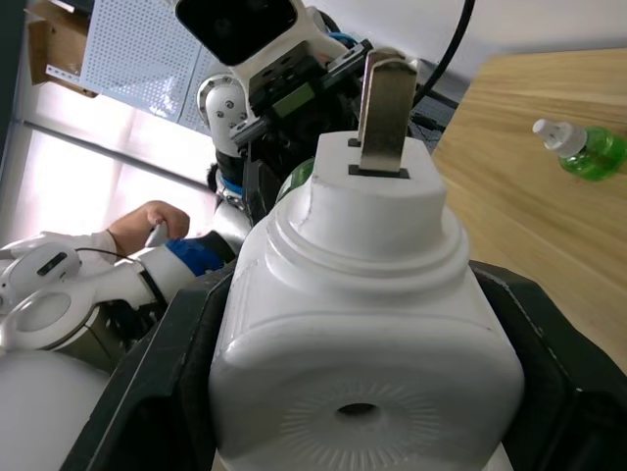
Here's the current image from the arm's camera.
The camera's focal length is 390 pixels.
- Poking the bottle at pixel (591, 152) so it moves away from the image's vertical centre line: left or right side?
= left
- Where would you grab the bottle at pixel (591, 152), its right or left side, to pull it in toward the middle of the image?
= left
